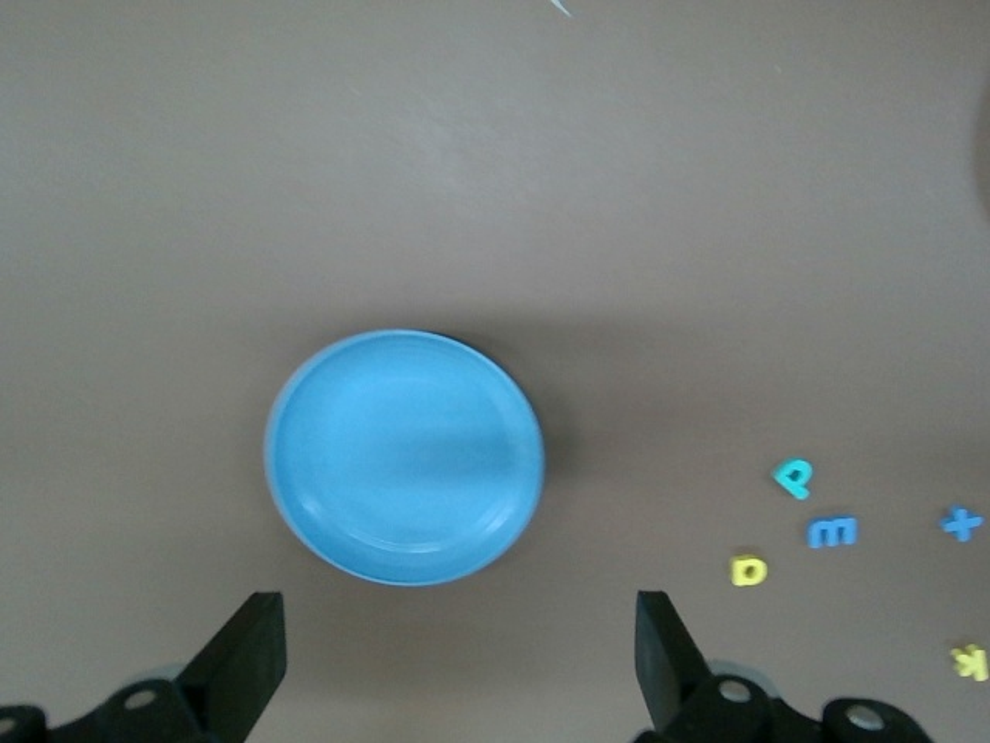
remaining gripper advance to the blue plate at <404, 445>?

About 285 mm.

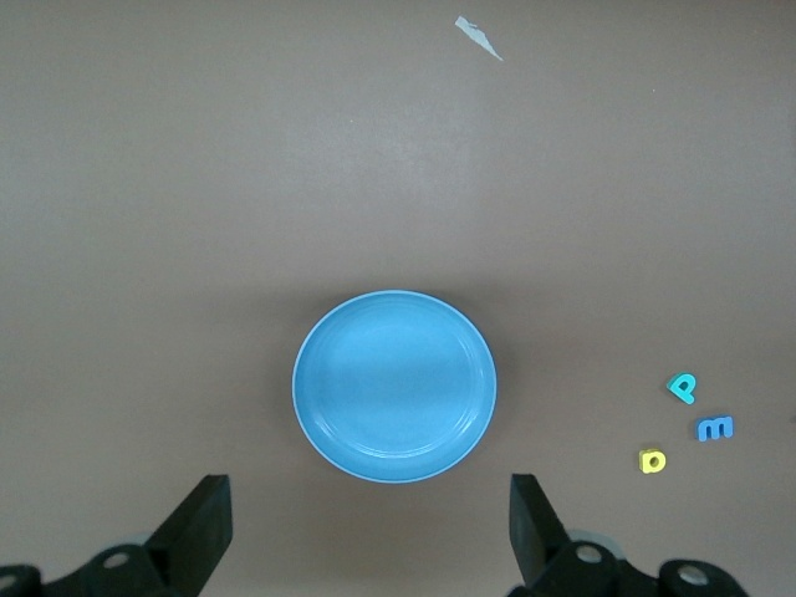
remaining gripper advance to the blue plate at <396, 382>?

About 319 mm.

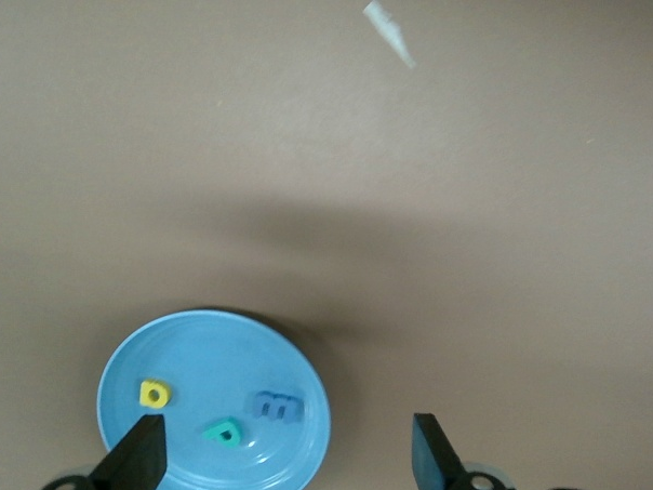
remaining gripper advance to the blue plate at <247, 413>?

About 201 mm.

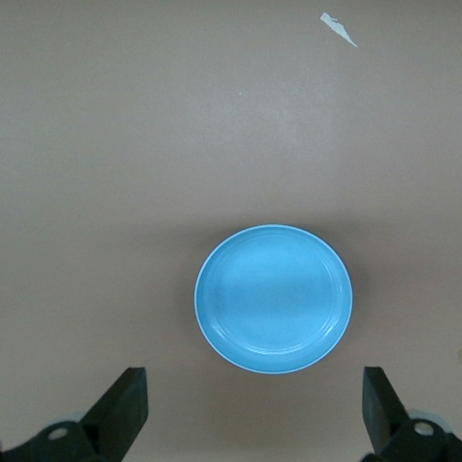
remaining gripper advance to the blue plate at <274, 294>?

About 318 mm.

